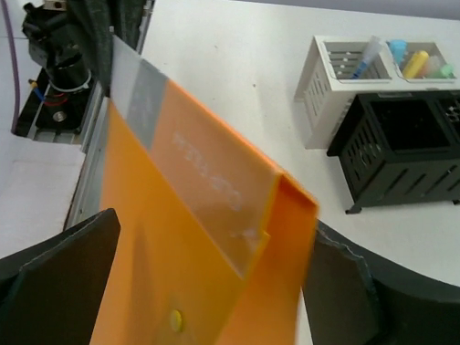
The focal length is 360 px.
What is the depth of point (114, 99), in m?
0.236
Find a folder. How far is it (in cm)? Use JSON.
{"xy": [186, 171], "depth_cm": 14.1}
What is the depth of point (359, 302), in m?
0.083
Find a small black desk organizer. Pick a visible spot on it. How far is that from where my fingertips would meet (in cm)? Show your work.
Where the fingertips would meet: at (205, 220), depth ≈ 14.9 cm
Small black desk organizer: at (409, 129), depth ≈ 46.9 cm
Forward = object depth − fingertip depth = 46.9 − 14.9 = 32.0 cm
Right of the fingertips ≈ 25.6 cm
Down from the fingertips ≈ -8.4 cm
Distance = √(forward² + right² + down²) = √(32.0² + 25.6² + (-8.4)²) = 41.8 cm
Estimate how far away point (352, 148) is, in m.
0.488
